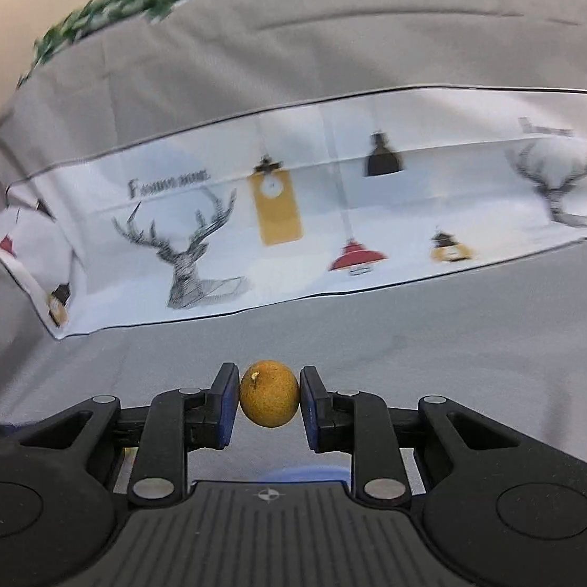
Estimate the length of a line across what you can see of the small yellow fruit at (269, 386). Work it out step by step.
Real size ≈ 2.4 cm
Edges: (269, 360), (269, 428)
Size in pixels = 428 - 360 = 68 px
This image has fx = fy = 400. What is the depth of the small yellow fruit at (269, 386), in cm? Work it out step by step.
Distance = focal length · real size / size in pixels = 400 · 2.4 / 68 = 14.1 cm
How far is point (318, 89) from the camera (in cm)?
51.4
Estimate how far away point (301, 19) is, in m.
0.484
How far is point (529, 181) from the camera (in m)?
0.518
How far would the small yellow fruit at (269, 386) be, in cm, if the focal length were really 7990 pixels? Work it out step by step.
Distance = focal length · real size / size in pixels = 7990 · 2.4 / 68 = 282.0 cm
